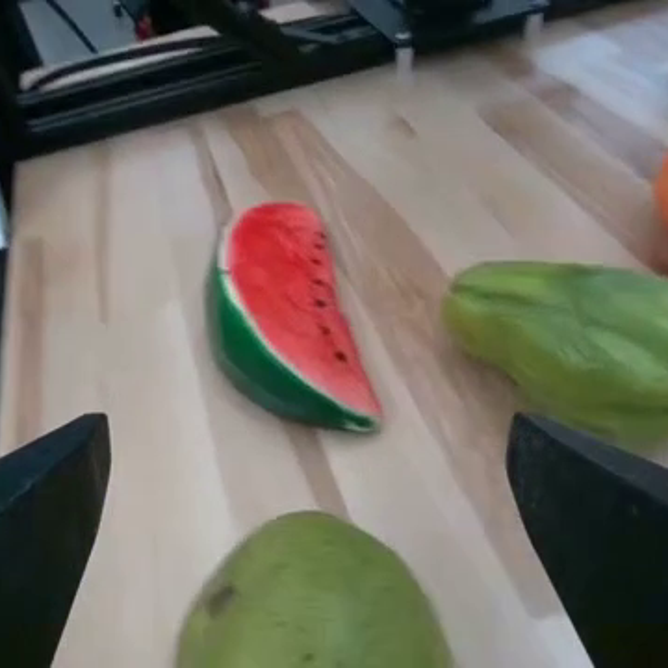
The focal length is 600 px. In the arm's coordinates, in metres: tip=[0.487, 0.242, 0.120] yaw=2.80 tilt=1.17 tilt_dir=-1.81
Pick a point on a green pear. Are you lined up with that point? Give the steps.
Green pear: pixel (310, 602)
Spot straight below the gripper: (342, 562)
Offset right in the picture ≈ -0.007 m
Offset up in the picture ≈ -0.010 m
Picture right, in the arm's axes = (cos(yaw), sin(yaw)) = (cos(2.80), sin(2.80)) = (-0.942, 0.335)
Picture up, in the arm's axes = (-sin(yaw), cos(yaw)) = (-0.335, -0.942)
Move = offset right * picture right + offset up * picture up = -0.007 * (-0.942, 0.335) + (-0.010) * (-0.335, -0.942) = (0.010, 0.007) m
Goal = tip + move = (0.487, 0.242) + (0.010, 0.007) = (0.497, 0.249) m
Distance to move = sqrt(0.010^2 + 0.007^2) = 0.012 m
Lined up (within 0.02 m)? 0.012 < 0.02, so yes
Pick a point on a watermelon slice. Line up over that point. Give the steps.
Watermelon slice: pixel (286, 351)
Spot straight below the gripper: (342, 562)
Offset right in the picture ≈ -0.015 m
Offset up in the picture ≈ 0.108 m
Picture right, in the arm's axes = (cos(yaw), sin(yaw)) = (cos(2.80), sin(2.80)) = (-0.942, 0.335)
Picture up, in the arm's axes = (-sin(yaw), cos(yaw)) = (-0.335, -0.942)
Move = offset right * picture right + offset up * picture up = -0.015 * (-0.942, 0.335) + 0.108 * (-0.335, -0.942) = (-0.022, -0.107) m
Goal = tip + move = (0.487, 0.242) + (-0.022, -0.107) = (0.465, 0.135) m
Distance to move = sqrt((-0.022)^2 + (-0.107)^2) = 0.109 m
Already lined up (within 0.02 m)? 0.109 >= 0.02, so no
